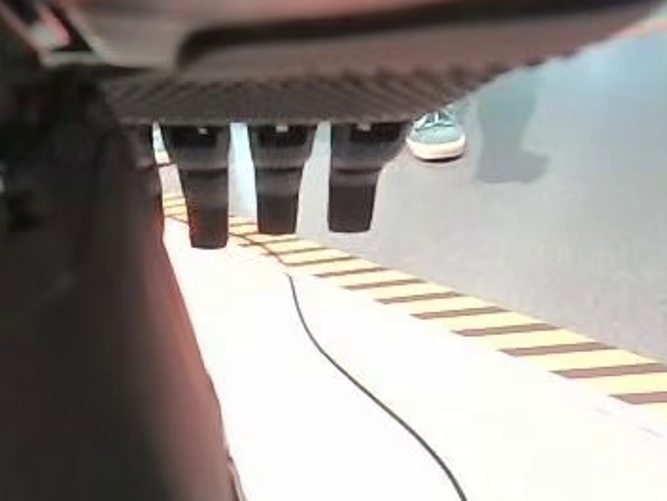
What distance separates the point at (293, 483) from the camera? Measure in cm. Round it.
49 centimeters.
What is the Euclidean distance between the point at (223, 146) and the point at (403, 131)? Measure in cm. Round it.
4 centimeters.
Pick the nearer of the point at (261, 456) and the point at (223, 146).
The point at (223, 146).
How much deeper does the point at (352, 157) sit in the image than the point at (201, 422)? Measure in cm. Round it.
8 centimeters.
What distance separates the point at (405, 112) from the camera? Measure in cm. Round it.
8 centimeters.
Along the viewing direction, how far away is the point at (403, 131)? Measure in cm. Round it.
13 centimeters.
